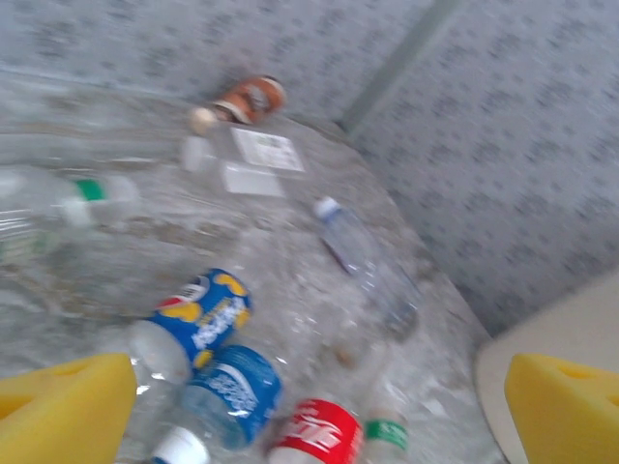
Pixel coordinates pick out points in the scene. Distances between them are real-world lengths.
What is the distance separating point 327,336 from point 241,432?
180mm

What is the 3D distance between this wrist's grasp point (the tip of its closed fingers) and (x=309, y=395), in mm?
295

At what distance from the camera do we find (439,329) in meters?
0.548

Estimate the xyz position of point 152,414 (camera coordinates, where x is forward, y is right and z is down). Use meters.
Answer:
(0.276, -0.119, 0.133)

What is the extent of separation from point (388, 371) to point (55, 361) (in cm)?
32.8

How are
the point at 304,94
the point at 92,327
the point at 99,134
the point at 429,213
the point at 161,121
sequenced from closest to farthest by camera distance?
the point at 92,327 < the point at 99,134 < the point at 161,121 < the point at 304,94 < the point at 429,213

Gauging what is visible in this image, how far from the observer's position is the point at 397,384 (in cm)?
43.6

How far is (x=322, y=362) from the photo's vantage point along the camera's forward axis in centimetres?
39.4

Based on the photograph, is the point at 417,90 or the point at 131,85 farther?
the point at 417,90

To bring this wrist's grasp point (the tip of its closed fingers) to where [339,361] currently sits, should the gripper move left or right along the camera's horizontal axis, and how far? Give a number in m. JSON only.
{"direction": "right", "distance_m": 0.026}

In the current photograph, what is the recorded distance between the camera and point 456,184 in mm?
701

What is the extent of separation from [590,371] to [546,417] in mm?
13

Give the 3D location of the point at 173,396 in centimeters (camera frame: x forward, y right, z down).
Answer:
(27.6, -10.3, 12.0)

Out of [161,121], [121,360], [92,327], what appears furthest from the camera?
[161,121]

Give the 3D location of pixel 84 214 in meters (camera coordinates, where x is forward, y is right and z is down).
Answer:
(0.304, -0.185, -0.015)

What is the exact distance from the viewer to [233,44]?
526mm

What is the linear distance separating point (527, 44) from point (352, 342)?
0.542 m

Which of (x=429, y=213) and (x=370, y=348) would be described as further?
(x=429, y=213)

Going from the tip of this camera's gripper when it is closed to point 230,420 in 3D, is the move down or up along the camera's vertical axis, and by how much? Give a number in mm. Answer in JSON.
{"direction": "down", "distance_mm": 90}

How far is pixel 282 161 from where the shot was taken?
48.2cm

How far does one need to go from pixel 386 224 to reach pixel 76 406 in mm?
594

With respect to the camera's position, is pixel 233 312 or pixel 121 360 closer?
pixel 121 360

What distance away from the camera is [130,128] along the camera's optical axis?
436mm

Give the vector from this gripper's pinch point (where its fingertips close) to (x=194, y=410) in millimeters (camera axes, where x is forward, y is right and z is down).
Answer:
(171, -85, 90)

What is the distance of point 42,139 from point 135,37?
0.569 ft

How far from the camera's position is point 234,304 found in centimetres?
30.4

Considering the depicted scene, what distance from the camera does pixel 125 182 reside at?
12.95 inches
